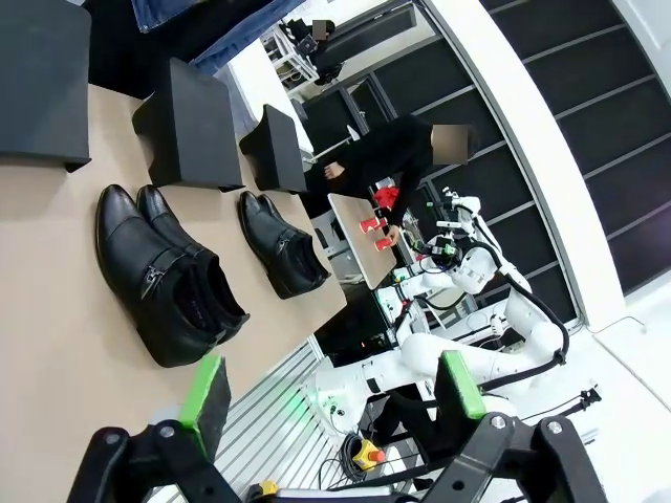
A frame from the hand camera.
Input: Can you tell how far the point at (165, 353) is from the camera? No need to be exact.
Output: About 18 inches.
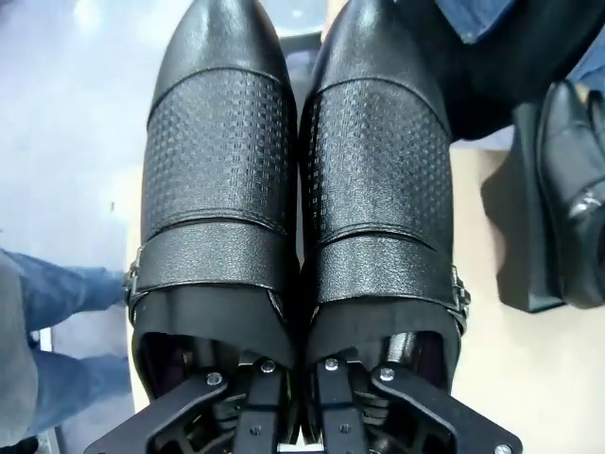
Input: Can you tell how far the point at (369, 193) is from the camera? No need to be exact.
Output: About 5 inches.
